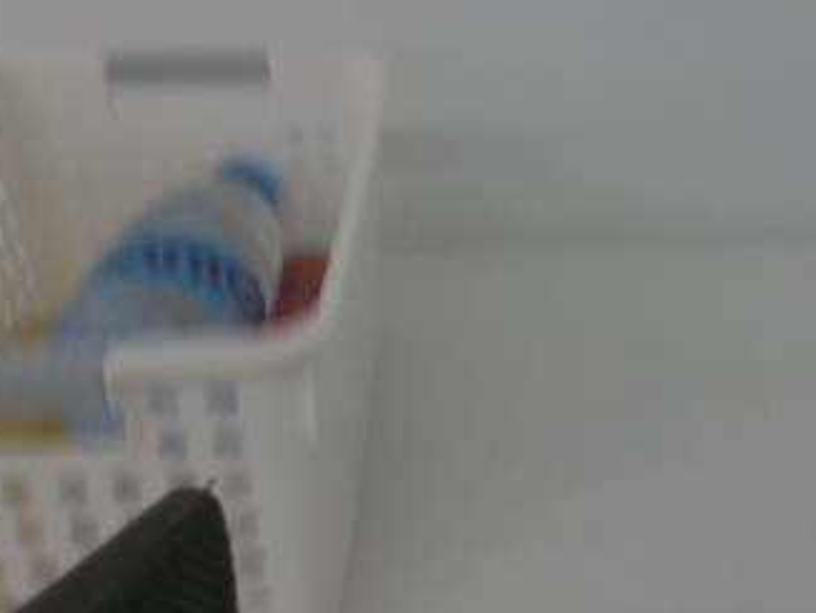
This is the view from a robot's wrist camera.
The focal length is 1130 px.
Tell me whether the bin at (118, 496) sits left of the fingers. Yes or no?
Yes.
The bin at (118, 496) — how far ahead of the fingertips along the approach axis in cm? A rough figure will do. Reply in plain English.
Approx. 18 centimetres.
